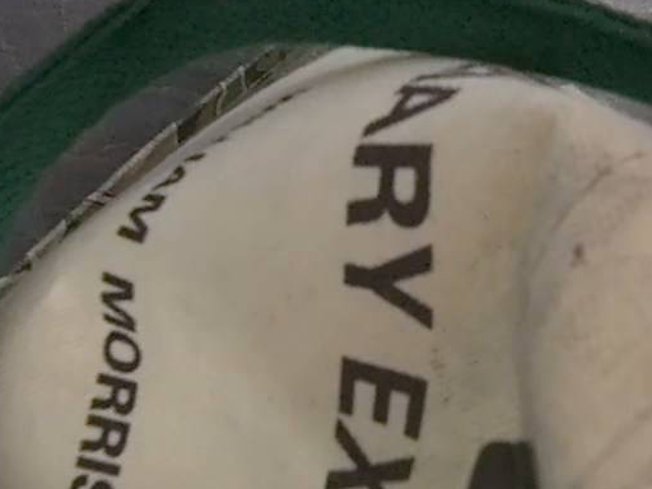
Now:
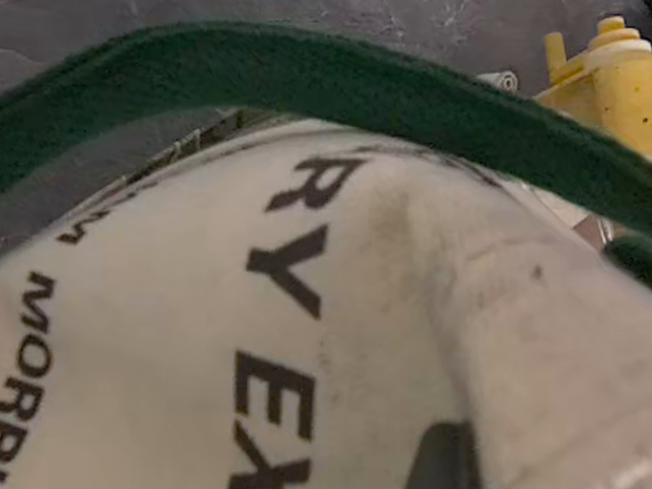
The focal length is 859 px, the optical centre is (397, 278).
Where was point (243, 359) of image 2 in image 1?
moved
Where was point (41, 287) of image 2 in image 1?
moved
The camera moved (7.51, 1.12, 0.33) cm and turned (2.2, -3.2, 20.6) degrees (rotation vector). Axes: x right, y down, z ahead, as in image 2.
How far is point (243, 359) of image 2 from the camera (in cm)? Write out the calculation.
Same point in image 1: it moved, so can't triangulate
Depth ≈ 12.3 cm
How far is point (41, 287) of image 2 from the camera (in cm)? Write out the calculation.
Same point in image 1: it moved, so can't triangulate
Depth ≈ 14.1 cm
